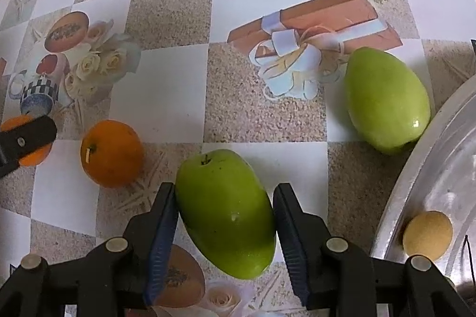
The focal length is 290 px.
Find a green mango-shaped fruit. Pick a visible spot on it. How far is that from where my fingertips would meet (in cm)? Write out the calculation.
Where the fingertips would meet: pixel (225, 196), depth ~ 12.9 cm
Green mango-shaped fruit: pixel (227, 212), depth ~ 10.0 cm
Forward = object depth - fingertip depth = 10.0 - 12.9 = -2.9 cm
Right of the fingertips ~ 0.0 cm
Down from the fingertips ~ -0.2 cm
Straight-line distance = sqrt(forward**2 + right**2 + down**2) = sqrt((-2.9)**2 + 0.0**2 + (-0.2)**2) = 2.9 cm
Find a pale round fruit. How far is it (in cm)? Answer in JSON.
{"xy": [428, 236], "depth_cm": 9.7}
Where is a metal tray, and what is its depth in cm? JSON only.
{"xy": [461, 123], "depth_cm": 10.3}
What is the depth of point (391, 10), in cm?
15.1
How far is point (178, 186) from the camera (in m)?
0.11
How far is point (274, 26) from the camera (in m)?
0.17
